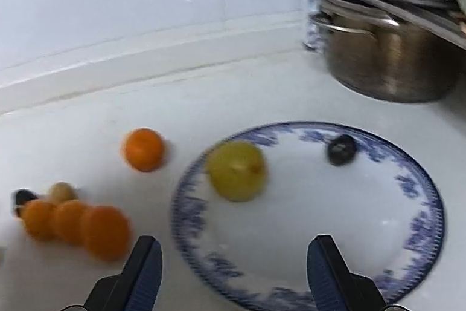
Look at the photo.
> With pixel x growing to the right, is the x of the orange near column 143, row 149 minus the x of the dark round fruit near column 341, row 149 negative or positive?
Negative
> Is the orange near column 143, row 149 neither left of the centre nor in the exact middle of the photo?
No
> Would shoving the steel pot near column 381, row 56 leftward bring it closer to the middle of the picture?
Yes
